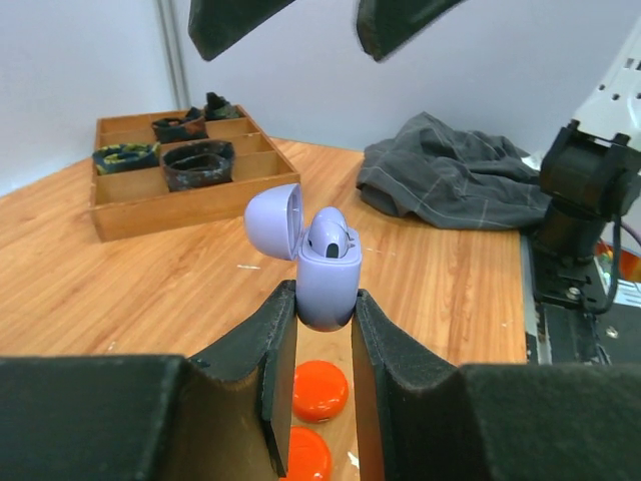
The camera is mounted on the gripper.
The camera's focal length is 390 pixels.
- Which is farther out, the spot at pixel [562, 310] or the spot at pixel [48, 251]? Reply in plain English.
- Probably the spot at pixel [48, 251].
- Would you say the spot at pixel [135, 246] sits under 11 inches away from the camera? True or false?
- false
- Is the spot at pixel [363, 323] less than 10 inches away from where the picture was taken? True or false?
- true
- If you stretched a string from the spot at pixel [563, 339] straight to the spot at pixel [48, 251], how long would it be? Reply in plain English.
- About 22.4 inches, straight-line.
